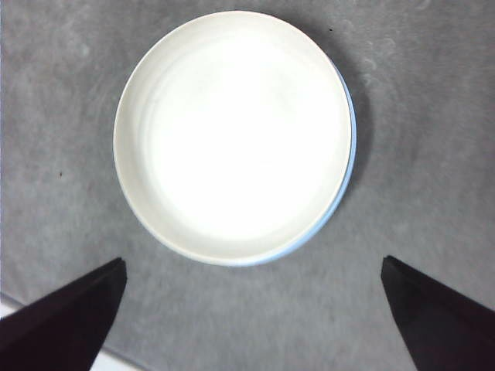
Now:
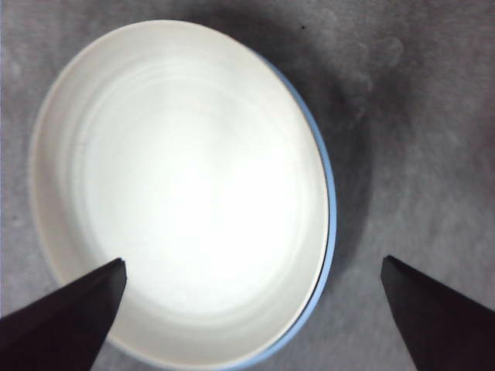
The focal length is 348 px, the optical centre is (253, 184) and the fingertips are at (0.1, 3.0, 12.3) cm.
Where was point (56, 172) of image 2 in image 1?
[132, 124]
